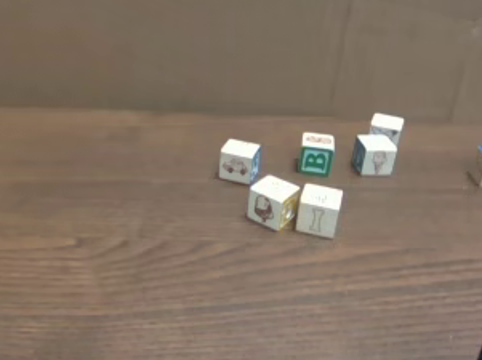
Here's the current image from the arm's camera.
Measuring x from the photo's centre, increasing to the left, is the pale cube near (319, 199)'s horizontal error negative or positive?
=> Negative
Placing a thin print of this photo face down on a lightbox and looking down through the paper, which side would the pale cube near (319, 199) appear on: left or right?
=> Left
